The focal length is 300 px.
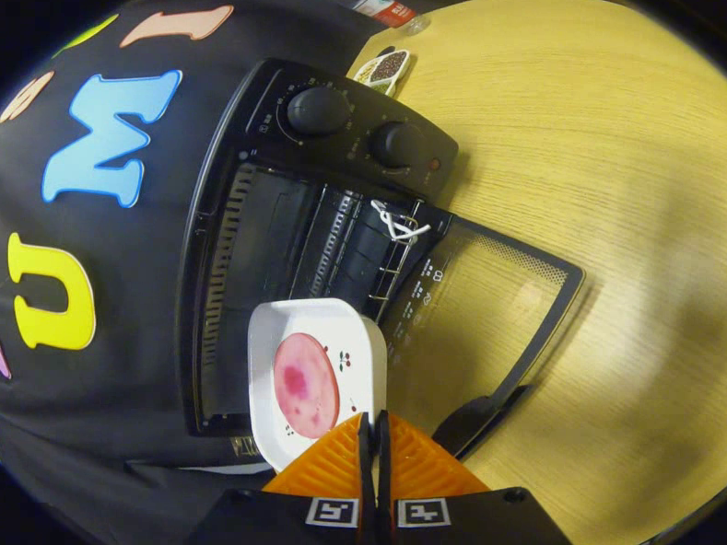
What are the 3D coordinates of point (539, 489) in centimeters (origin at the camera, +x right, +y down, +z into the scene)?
(12.4, 17.3, 13.0)

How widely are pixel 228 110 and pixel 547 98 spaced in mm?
231

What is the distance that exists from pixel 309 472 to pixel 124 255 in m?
0.663

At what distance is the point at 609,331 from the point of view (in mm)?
130

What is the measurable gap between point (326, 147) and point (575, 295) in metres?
0.168

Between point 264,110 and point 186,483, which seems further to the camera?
point 186,483

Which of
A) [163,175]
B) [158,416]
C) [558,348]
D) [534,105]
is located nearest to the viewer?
[558,348]

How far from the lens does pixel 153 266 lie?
1.775 ft

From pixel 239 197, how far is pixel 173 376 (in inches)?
28.52

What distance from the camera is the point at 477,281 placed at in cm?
20.4

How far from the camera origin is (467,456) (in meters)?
0.179

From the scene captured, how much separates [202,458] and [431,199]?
1.068m

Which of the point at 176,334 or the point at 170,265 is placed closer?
the point at 176,334

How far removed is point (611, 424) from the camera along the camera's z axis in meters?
0.111

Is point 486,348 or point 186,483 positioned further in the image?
point 186,483

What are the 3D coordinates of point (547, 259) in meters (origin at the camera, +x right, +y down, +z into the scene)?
(0.094, -0.010, 0.135)

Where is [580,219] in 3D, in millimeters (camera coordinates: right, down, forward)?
(137, -43, 154)

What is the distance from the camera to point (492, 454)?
16.9 centimetres

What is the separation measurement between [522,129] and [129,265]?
0.717 meters

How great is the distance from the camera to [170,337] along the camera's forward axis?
60.7 centimetres

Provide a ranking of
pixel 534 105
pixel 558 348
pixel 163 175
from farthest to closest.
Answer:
1. pixel 163 175
2. pixel 534 105
3. pixel 558 348

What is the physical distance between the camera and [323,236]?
0.337 m

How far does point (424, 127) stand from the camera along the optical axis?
192 mm
